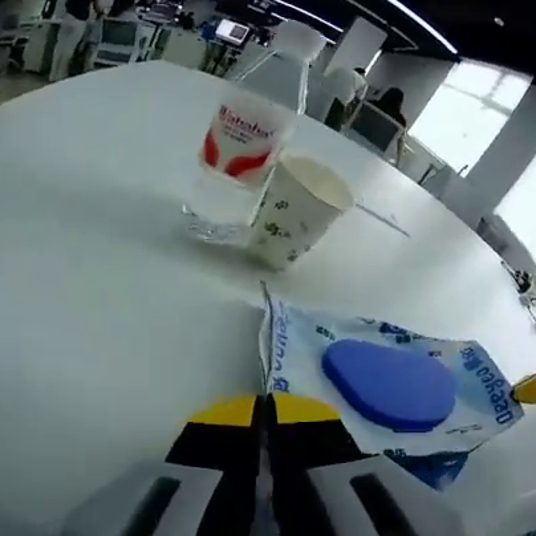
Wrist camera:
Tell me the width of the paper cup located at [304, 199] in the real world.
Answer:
about 54mm
